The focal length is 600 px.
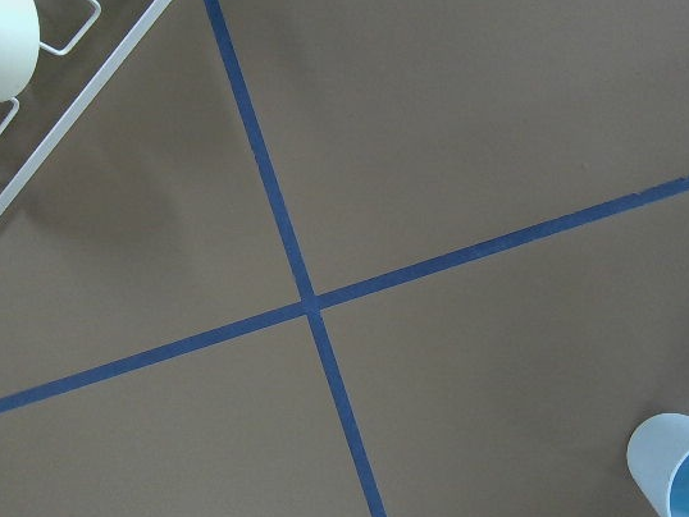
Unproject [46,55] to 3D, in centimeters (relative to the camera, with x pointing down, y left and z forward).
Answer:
(-14.1, 20.6, 42.5)

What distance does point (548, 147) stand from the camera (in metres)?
0.400

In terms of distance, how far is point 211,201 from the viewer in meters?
0.418

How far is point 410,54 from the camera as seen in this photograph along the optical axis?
408mm

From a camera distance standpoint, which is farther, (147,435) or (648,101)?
(147,435)

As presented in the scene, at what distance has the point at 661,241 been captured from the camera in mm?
393

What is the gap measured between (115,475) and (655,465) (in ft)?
1.168

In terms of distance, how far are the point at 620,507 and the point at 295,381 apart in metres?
0.239

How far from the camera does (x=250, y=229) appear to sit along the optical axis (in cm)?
41.6

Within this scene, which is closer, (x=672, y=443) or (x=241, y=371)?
(x=672, y=443)

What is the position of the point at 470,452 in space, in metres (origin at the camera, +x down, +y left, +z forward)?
(0.133, -0.087, 0.402)

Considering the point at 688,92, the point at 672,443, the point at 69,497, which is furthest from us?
the point at 69,497

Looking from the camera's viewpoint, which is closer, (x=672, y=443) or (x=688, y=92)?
(x=672, y=443)

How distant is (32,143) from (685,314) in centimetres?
46.4

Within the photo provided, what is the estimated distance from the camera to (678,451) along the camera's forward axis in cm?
32.6

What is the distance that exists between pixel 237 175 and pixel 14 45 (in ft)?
0.483

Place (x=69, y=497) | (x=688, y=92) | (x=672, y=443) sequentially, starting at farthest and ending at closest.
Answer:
(x=69, y=497) → (x=688, y=92) → (x=672, y=443)

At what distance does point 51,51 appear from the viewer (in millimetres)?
411

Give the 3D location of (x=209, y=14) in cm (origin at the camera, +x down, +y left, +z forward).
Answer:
(-16.8, 9.3, 41.9)

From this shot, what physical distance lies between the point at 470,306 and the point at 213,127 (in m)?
0.216

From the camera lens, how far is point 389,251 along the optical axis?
0.408 metres

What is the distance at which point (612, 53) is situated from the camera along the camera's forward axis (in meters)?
0.397
